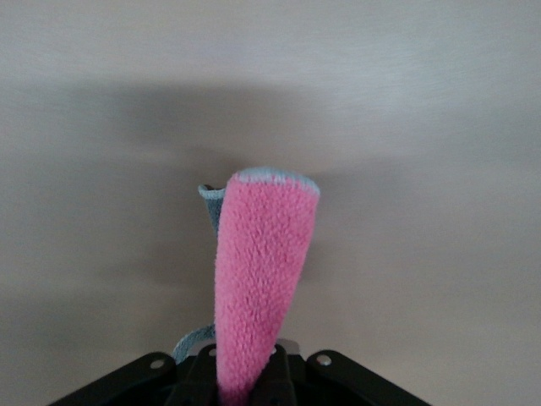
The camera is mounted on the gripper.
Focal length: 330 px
Pixel <409, 277> has a depth from the camera of 0.20 m.
Seen from the camera, of pixel <335, 271> and pixel <260, 194> the further one is pixel <335, 271>.
The z-distance from the camera to pixel <185, 14> is 0.16 m.
The distance between the lens and pixel <40, 85> is 0.18 m.
